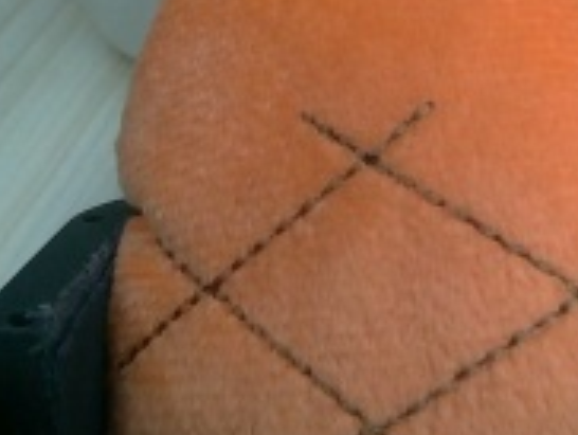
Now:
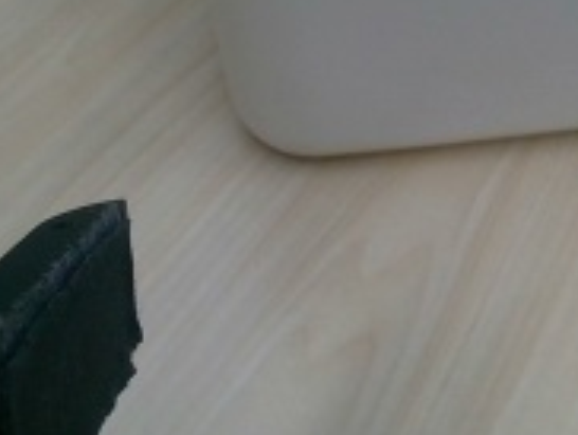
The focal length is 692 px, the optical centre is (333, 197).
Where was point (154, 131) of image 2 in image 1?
[7, 59]
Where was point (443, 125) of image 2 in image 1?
hidden
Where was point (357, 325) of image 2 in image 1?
hidden
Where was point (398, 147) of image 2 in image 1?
hidden
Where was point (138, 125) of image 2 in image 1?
out of view
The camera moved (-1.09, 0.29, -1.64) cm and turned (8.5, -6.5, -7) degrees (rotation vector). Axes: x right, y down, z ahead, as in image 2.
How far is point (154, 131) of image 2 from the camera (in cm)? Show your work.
Match in image 1: (7, 59)
Lens distortion: small
With the camera's turn undone = (7, 59) rotated by (-8.5, 6.5, 7) degrees = (116, 136)
Parallax in x = 116 - 154 = -38 px
Pixels from centre = 116 - 333 = -217 px
Depth = (focal length * move right - pixels from centre * move ahead) / parallax = (692 * (-1.09) - (-217) * (-1.64)) / (-38) = (-754.28 - 355.88) / (-38) = -1110.16 / (-38) = 29.2 cm
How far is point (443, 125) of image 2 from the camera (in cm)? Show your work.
Match in image 1: hidden, so can't triangulate
Estimated depth ≈ 25.8 cm
